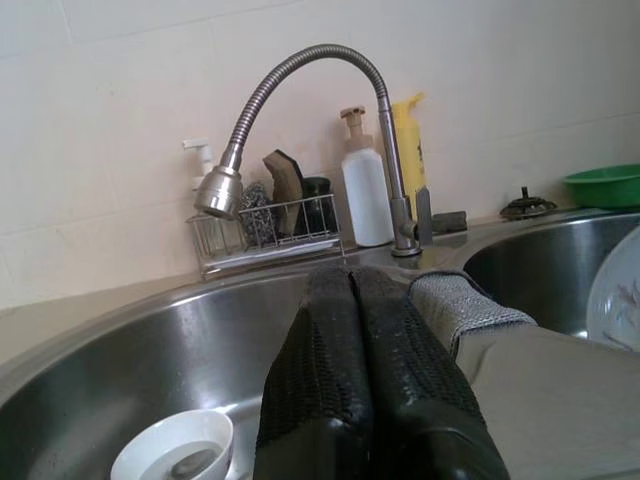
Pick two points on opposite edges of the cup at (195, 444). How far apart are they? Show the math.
Actual span ≈ 11.0 cm
Endpoints: (127, 444), (233, 444)
Apparent span = 233 − 127 = 106 px
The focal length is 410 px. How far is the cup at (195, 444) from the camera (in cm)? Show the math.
Depth = focal length × actual span / apparent span = 410 × 11.0 / 106 = 42.5 cm
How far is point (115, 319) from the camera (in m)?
0.467
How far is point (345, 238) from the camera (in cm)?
57.9
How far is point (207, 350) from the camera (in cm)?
50.6
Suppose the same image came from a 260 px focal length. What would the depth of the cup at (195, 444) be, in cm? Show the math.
Depth = focal length × actual span / apparent span = 260 × 11.0 / 106 = 27.0 cm
